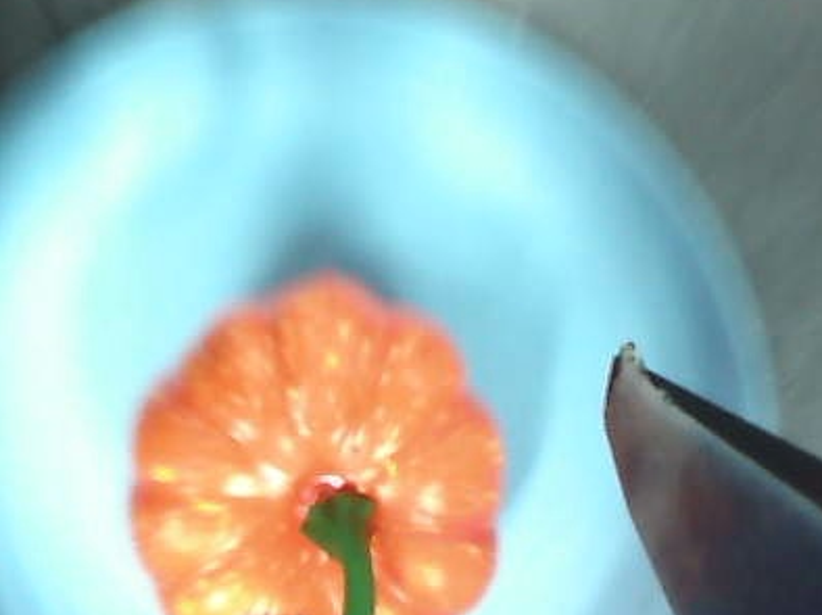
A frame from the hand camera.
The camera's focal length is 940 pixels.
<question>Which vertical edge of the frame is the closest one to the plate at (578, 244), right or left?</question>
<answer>right</answer>
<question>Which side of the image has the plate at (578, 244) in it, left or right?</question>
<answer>right</answer>
